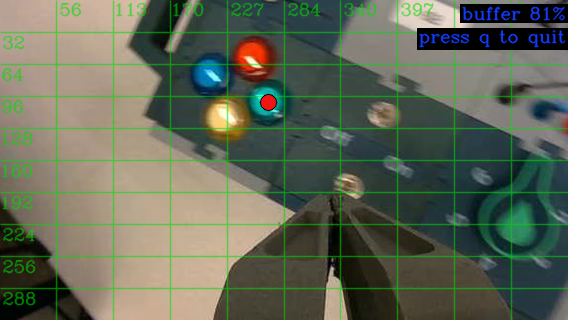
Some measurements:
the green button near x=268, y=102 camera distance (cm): 28.9
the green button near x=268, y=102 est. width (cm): 2.8
